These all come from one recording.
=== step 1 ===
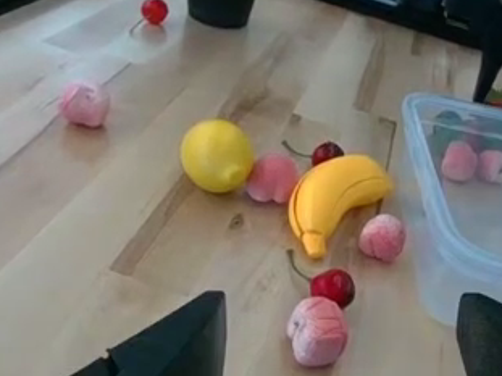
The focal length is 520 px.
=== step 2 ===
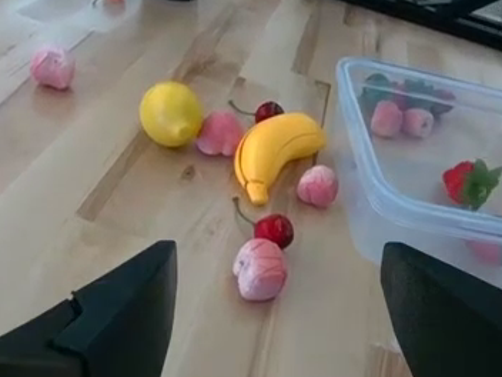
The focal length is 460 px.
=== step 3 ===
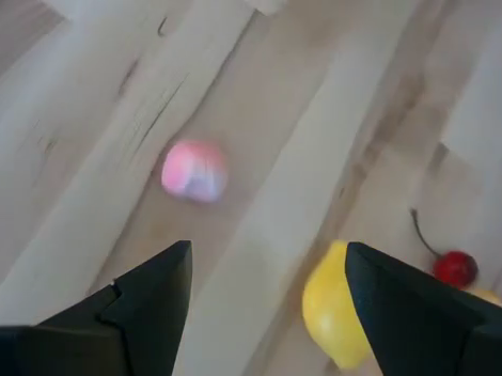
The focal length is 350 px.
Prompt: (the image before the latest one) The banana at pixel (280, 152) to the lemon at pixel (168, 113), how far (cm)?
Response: Approximately 9.7 cm.

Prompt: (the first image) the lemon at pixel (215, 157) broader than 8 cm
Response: Nope

